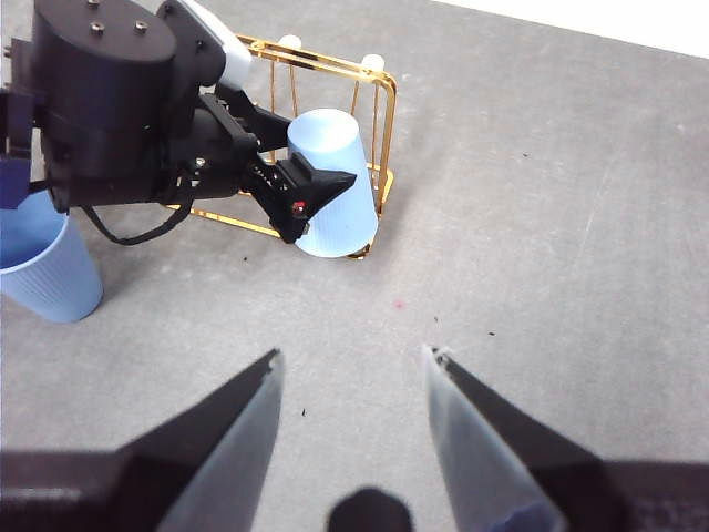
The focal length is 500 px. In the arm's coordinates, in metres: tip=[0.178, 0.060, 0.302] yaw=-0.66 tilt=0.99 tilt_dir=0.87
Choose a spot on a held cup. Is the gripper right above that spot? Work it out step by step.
Held cup: at (341, 222)
Where the gripper would land: (330, 521)
Gap right in the image ~ -0.003 m
Gap up in the image ~ 0.214 m
Image right, in the arm's axes = (cos(yaw), sin(yaw)) = (cos(-0.66), sin(-0.66)) = (0.790, -0.613)
Image up, in the arm's axes = (-sin(yaw), cos(yaw)) = (0.613, 0.790)
Move = gap right * image right + gap up * image up = -0.003 * (0.790, -0.613) + 0.214 * (0.613, 0.790) = (0.129, 0.171) m
Target = tip + move = (0.178, 0.060) + (0.129, 0.171) = (0.307, 0.231) m
Length of the move = sqrt(0.129**2 + 0.171**2) = 0.214 m
Lined up (within 0.02 m)? 0.214 >= 0.02, so no
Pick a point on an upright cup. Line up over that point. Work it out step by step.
Upright cup: at (39, 261)
Where the gripper would land: (330, 521)
Gap right in the image ~ -0.216 m
Gap up in the image ~ 0.149 m
Image right, in the arm's axes = (cos(yaw), sin(yaw)) = (cos(-0.66), sin(-0.66)) = (0.790, -0.613)
Image up, in the arm's axes = (-sin(yaw), cos(yaw)) = (0.613, 0.790)
Move = gap right * image right + gap up * image up = -0.216 * (0.790, -0.613) + 0.149 * (0.613, 0.790) = (-0.079, 0.250) m
Target = tip + move = (0.178, 0.060) + (-0.079, 0.250) = (0.099, 0.310) m
Length of the move = sqrt((-0.079)**2 + 0.250**2) = 0.262 m
Lined up before the move (within 0.02 m)? 0.262 >= 0.02, so no
